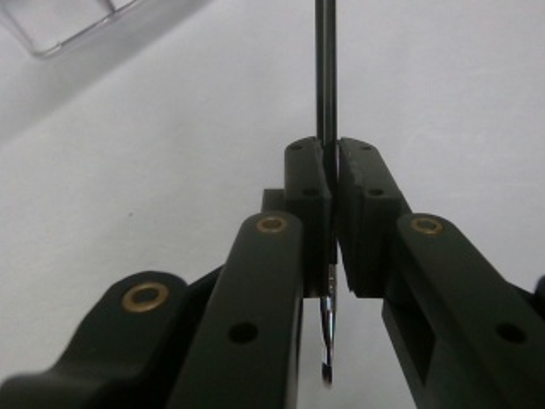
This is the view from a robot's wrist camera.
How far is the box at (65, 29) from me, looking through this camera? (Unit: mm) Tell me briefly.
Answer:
Its depth is about 188 mm.
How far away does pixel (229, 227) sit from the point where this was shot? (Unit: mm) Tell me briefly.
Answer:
I'd estimate 164 mm.
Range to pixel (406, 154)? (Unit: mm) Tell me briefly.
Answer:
172 mm.
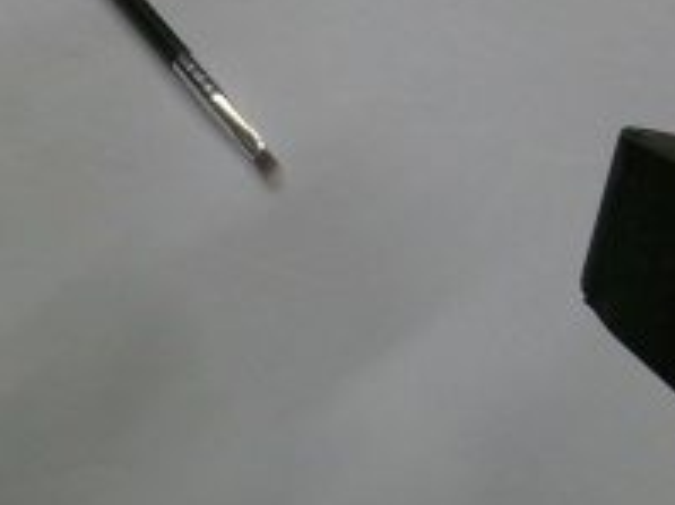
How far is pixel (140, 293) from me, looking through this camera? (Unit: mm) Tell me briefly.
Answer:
Its depth is about 151 mm.
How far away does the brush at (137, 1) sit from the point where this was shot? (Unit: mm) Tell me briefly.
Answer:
I'd estimate 175 mm.
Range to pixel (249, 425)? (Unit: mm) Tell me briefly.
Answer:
148 mm.
